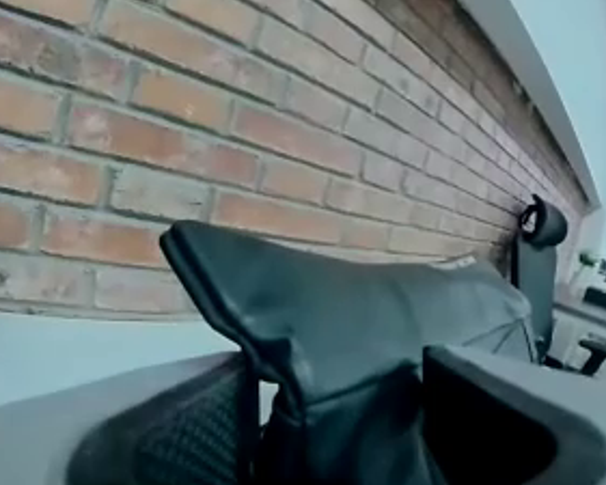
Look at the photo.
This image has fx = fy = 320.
The estimated depth of the surface at (67, 266) from the camera is 334 mm.
The surface at (214, 18) is at a depth of 332 mm.
The camera is separated from the surface at (432, 1) by 507 mm.
Between the surface at (533, 126) and the surface at (119, 272), the one that comes first in depth is the surface at (119, 272).
Looking through the camera, the surface at (145, 328) is about 402 mm away.
In camera coordinates, the surface at (223, 179) has a depth of 407 mm.
